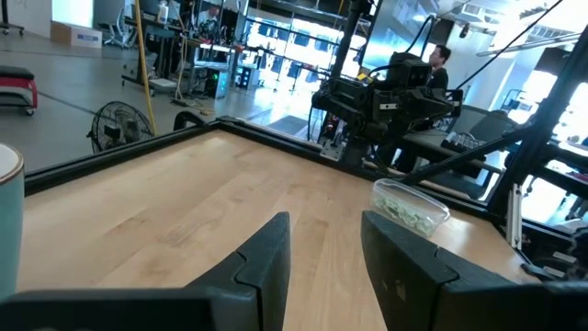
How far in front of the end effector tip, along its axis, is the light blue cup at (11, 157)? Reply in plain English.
Approximately 99 millimeters.
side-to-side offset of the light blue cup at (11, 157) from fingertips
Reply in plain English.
About 210 millimeters to the left.
